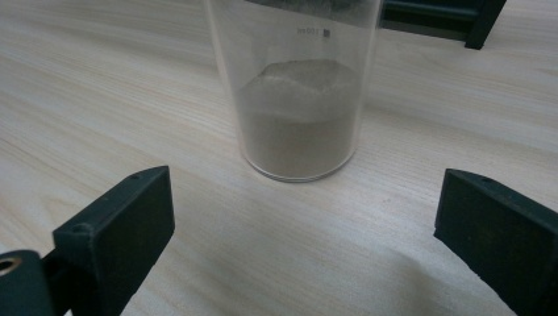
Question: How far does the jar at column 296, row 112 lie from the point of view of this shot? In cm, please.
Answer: 14.2 centimeters

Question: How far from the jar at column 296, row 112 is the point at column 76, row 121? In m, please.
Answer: 0.206 meters

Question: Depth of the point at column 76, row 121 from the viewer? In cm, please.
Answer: 24.1 centimeters

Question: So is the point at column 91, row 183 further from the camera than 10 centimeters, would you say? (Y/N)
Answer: Y

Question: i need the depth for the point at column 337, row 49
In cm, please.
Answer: 12.0 centimeters

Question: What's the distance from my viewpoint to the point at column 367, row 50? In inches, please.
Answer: 5.2 inches

